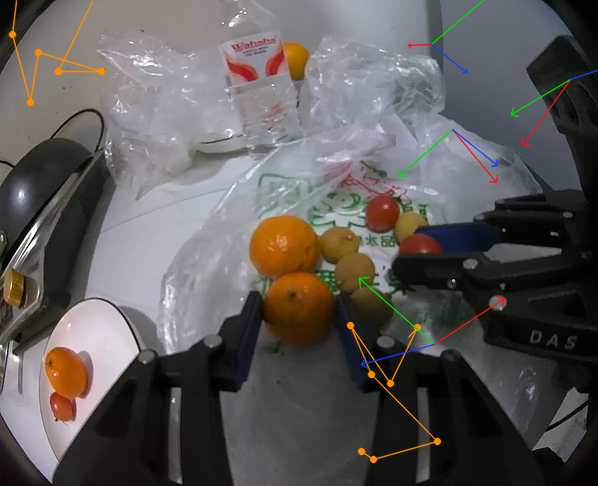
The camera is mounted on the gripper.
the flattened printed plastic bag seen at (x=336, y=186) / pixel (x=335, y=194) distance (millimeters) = 7
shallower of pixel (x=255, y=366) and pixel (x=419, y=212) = pixel (x=255, y=366)
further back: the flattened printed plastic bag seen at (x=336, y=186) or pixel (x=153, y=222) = pixel (x=153, y=222)
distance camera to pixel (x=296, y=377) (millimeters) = 114
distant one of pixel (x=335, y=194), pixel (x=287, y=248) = pixel (x=335, y=194)
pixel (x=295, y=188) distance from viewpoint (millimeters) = 183
